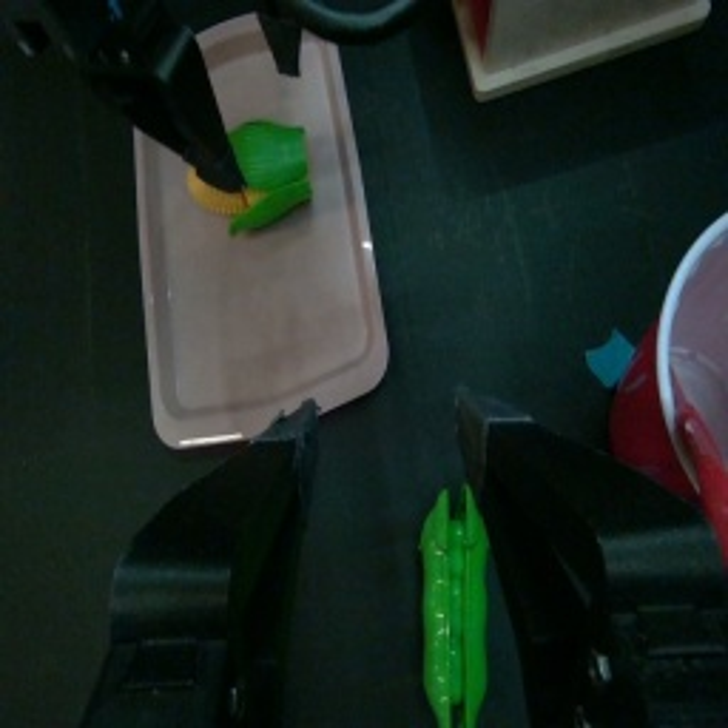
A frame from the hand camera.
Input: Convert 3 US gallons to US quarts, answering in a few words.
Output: 12 US quarts
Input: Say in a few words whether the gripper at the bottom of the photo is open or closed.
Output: It is open
Input: In three-dimensional space, how far apart are the spot at column 52, row 89 and the spot at column 78, row 513?
Output: Approx. 0.273 m.
Input: Estimate, in the real 3D scene, the distance from the spot at column 396, row 402 to the green pod at pixel column 447, row 584.
Output: Approx. 0.088 m.
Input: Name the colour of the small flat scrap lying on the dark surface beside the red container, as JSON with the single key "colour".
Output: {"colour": "blue"}
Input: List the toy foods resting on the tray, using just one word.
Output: Corn
